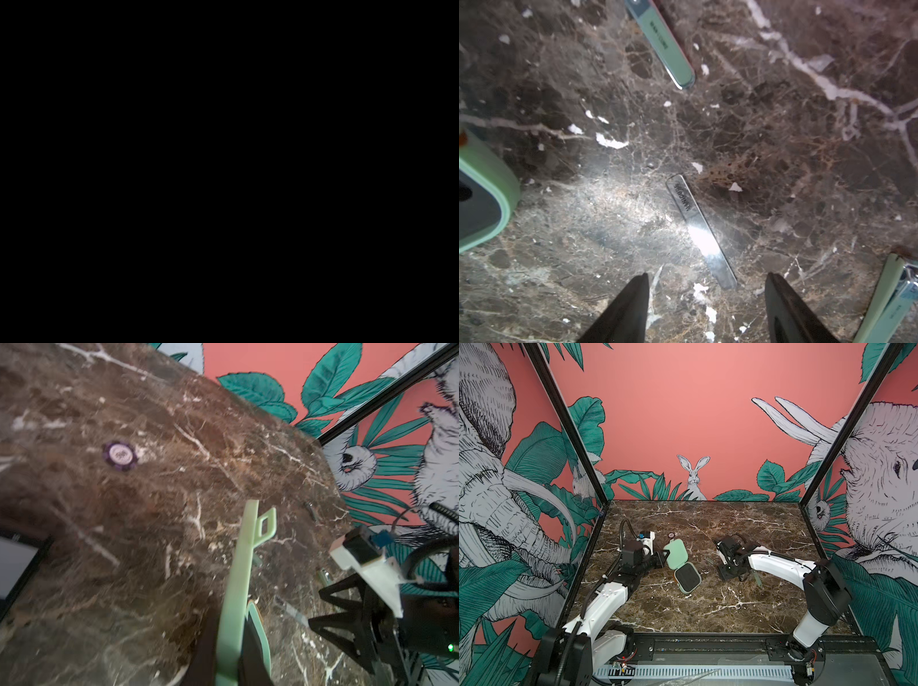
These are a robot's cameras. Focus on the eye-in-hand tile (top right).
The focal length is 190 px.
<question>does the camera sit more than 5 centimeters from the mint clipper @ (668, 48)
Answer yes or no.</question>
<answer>yes</answer>
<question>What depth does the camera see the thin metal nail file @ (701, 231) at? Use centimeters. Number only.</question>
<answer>13.6</answer>
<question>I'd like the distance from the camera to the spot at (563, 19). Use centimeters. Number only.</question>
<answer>11.9</answer>
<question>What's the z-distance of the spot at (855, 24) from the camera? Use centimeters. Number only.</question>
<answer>10.1</answer>
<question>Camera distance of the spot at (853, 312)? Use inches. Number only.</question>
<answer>5.4</answer>
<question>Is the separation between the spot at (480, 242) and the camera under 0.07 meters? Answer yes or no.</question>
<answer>no</answer>
